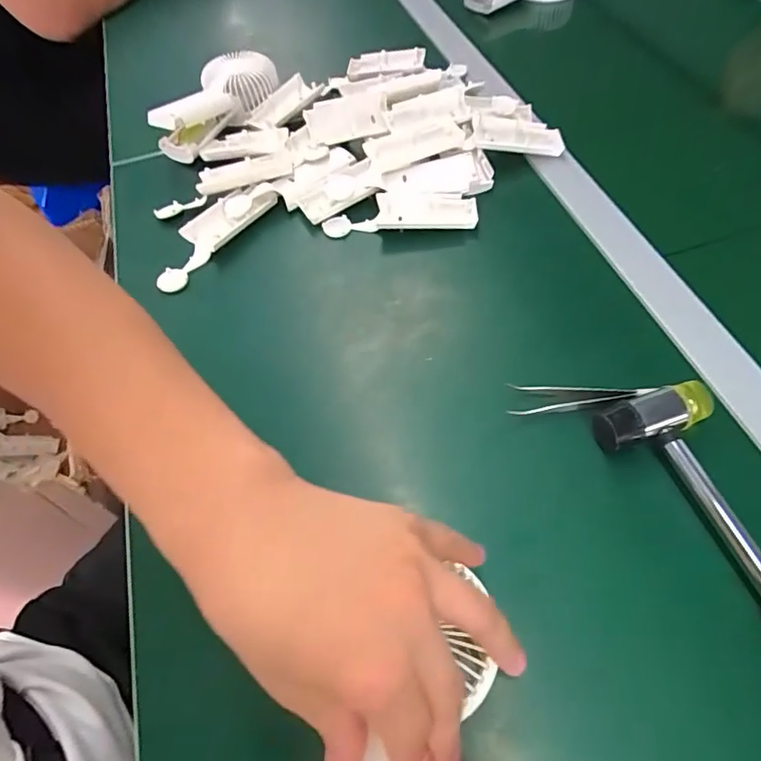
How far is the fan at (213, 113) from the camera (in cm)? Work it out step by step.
Edges: (158, 147), (266, 56)
Real size ≈ 14.6 cm
Apparent size = √((266 − 158)² + (147 − 56)²) = 141 px
Focal length ≈ 500 px
Depth = focal length × real size ÷ apparent size = 500 × 14.6 ÷ 141 = 51.8 cm
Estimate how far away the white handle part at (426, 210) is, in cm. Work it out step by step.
Edges: (378, 211), (478, 210)
Real size ≈ 8.8 cm
Apparent size = √((478 − 378)² + (211 − 210)²) = 100 px
Depth = focal length × real size ÷ apparent size = 500 × 8.8 ÷ 100 = 44.0 cm
